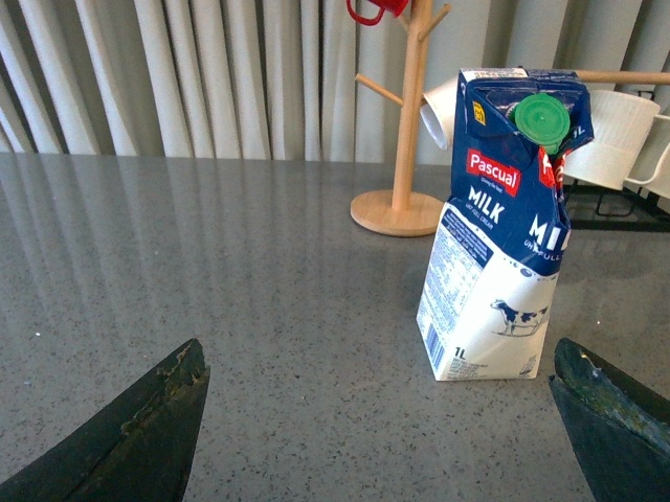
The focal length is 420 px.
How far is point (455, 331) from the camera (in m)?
0.277
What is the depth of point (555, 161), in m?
0.214
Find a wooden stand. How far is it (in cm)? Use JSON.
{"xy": [399, 211], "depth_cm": 53.1}
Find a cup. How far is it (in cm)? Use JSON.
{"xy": [622, 117], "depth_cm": 44.8}
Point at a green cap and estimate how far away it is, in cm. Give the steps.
Location: (540, 117)
Opposite edges: (521, 102), (564, 135)
Apparent size = √((564 - 521)² + (135 - 102)²) = 54 px
Physical size ≈ 2.9 cm
Distance = focal length × physical size / apparent size = 420 × 2.9 / 54 = 22.6 cm
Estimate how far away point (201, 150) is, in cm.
74.1
